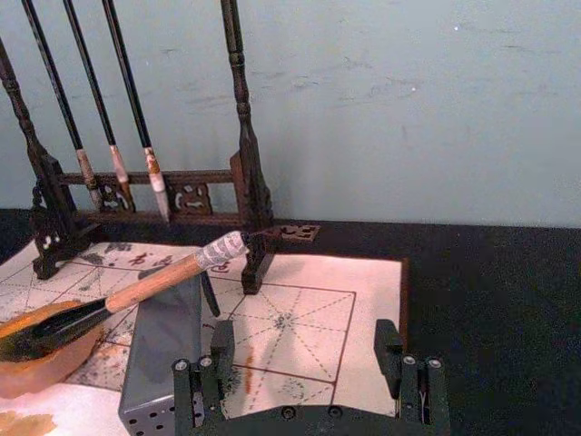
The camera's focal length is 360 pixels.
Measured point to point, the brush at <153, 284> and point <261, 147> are 25.9 centimetres apart.
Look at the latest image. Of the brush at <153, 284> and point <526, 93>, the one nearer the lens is the brush at <153, 284>.
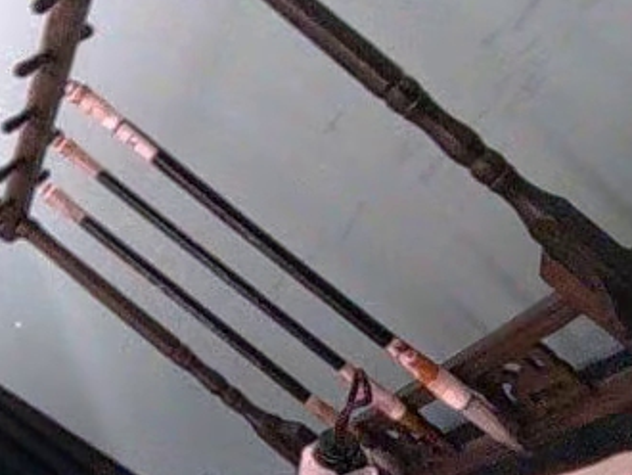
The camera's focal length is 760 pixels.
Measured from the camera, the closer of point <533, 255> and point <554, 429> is point <554, 429>.
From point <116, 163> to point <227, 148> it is 11.4 centimetres.
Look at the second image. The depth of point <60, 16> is 32.1 centimetres.
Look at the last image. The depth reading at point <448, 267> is 48.5 centimetres.
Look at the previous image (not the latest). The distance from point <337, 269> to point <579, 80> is 28.4 centimetres.
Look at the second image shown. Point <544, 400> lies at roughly 33.8 centimetres from the camera.
